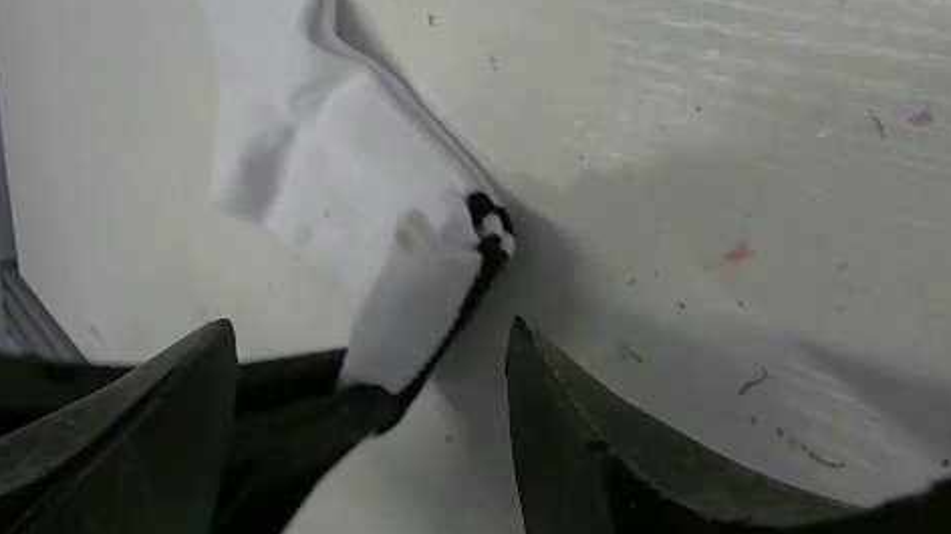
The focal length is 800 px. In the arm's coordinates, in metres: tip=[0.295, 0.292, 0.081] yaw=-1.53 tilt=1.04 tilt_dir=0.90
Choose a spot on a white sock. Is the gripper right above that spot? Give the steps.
White sock: at (333, 158)
Where the gripper would land: (602, 275)
Gap right in the picture: about -0.104 m
Gap up in the picture: about 0.015 m
Picture right, in the arm's axes = (cos(yaw), sin(yaw)) = (cos(-1.53), sin(-1.53)) = (0.041, -0.999)
Picture up, in the arm's axes = (-sin(yaw), cos(yaw)) = (0.999, 0.041)
Move = gap right * picture right + gap up * picture up = -0.104 * (0.041, -0.999) + 0.015 * (0.999, 0.041) = (0.011, 0.105) m
Goal = tip + move = (0.295, 0.292) + (0.011, 0.105) = (0.306, 0.397) m
Distance to move = sqrt(0.011^2 + 0.105^2) = 0.106 m
Lined up (within 0.02 m)? 0.106 >= 0.02, so no
